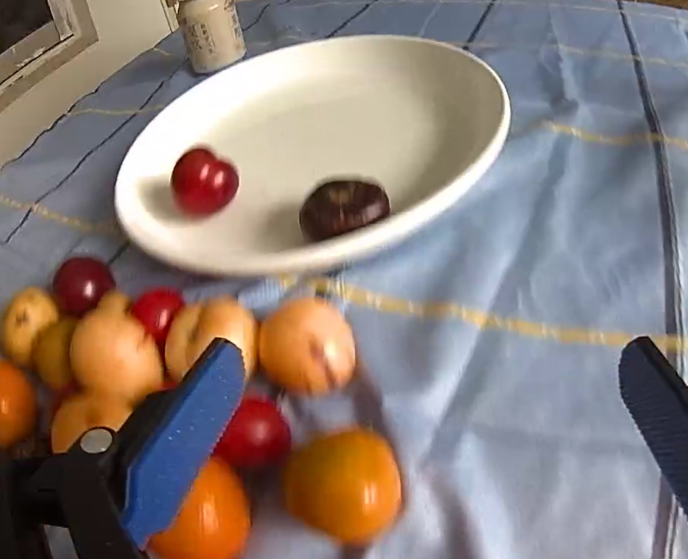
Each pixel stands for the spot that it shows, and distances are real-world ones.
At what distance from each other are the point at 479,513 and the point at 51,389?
0.673 feet

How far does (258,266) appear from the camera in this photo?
0.653ft

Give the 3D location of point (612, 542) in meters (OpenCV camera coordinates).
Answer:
(0.085, 0.095, 0.122)

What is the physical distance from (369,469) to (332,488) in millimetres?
13

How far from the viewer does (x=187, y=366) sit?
183mm

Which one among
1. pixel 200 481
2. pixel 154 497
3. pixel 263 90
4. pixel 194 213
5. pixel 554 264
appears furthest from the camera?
pixel 263 90

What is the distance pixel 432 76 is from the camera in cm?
31.3

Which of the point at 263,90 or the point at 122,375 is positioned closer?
the point at 122,375

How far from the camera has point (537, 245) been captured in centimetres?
21.7

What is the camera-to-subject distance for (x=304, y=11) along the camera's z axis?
564 mm

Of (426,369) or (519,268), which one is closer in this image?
(426,369)

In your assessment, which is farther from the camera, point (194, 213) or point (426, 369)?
point (194, 213)

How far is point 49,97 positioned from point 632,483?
146.2 centimetres

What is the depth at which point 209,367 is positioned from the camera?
4.02 inches

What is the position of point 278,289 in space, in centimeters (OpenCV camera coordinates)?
(-3.3, 0.5, 23.0)

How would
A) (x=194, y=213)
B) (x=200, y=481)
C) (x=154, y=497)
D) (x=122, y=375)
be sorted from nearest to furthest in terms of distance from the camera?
(x=154, y=497) < (x=200, y=481) < (x=122, y=375) < (x=194, y=213)

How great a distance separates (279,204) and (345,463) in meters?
0.169

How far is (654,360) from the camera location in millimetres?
82

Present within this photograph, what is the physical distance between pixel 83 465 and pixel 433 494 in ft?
0.399

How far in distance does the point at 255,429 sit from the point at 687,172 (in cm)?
27.4

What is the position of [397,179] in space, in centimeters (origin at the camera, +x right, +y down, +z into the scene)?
(3.0, -5.7, 26.3)

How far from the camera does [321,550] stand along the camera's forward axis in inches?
5.82

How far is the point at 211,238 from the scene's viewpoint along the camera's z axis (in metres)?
0.256
